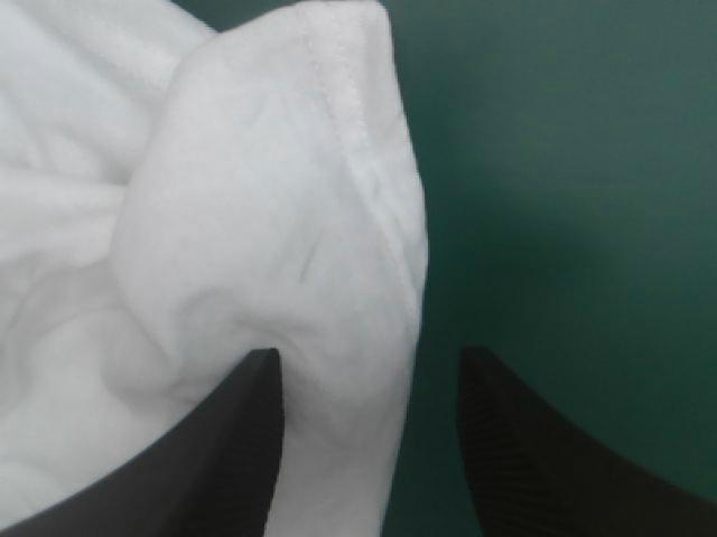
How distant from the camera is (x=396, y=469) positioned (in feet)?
0.535

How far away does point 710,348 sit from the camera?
0.144 metres

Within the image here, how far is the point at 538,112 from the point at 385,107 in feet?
0.123

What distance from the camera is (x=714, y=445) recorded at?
0.494 ft

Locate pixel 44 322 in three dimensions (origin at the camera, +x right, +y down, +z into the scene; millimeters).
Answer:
(-81, 21, 145)

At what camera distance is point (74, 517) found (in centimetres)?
6.3

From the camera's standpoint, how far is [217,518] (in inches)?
3.00

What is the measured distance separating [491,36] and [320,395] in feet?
0.310

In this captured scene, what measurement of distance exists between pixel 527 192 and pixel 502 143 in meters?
0.014

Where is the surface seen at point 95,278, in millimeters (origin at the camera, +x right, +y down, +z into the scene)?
(-66, 9, 142)

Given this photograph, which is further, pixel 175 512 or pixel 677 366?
pixel 677 366

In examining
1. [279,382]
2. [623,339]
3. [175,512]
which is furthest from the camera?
[623,339]

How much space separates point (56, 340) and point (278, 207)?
0.229ft

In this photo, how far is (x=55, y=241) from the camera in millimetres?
142

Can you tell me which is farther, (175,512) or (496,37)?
(496,37)

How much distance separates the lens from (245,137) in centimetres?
12.5

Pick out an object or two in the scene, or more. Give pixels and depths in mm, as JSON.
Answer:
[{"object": "T-shirt", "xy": [314, 257], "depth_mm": 129}]

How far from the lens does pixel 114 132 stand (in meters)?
0.136
